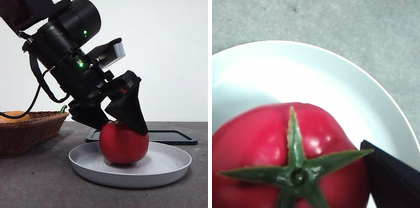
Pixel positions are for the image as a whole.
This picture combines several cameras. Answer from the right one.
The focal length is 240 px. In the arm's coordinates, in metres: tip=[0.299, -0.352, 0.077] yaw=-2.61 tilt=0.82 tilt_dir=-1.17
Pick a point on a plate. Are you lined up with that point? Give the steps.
Plate: at (216, 84)
Going straight down, the gripper lands at: (286, 148)
Error right in the picture ≈ -0.045 m
Error up in the picture ≈ 0.052 m
Picture right, in the arm's axes = (cos(yaw), sin(yaw)) = (cos(-2.61), sin(-2.61)) = (-0.862, -0.507)
Picture up, in the arm's axes = (-sin(yaw), cos(yaw)) = (0.507, -0.862)
Move = error right * picture right + error up * picture up = -0.045 * (-0.862, -0.507) + 0.052 * (0.507, -0.862) = (0.065, -0.022) m
New position = tip + move = (0.299, -0.352) + (0.065, -0.022) = (0.364, -0.374) m
Distance to move = sqrt(0.065^2 + (-0.022)^2) = 0.069 m
Lined up (within 0.02 m)? 0.069 >= 0.02, so no
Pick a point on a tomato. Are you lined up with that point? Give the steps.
Tomato: at (285, 169)
Going straight down, the gripper lands at: (286, 148)
Error right in the picture ≈ -0.003 m
Error up in the picture ≈ -0.013 m
Picture right, in the arm's axes = (cos(yaw), sin(yaw)) = (cos(-2.61), sin(-2.61)) = (-0.862, -0.507)
Picture up, in the arm's axes = (-sin(yaw), cos(yaw)) = (0.507, -0.862)
Move = error right * picture right + error up * picture up = -0.003 * (-0.862, -0.507) + (-0.013) * (0.507, -0.862) = (-0.004, 0.013) m
New position = tip + move = (0.299, -0.352) + (-0.004, 0.013) = (0.295, -0.339) m
Distance to move = sqrt((-0.004)^2 + 0.013^2) = 0.014 m
Lined up (within 0.02 m)? 0.014 < 0.02, so yes
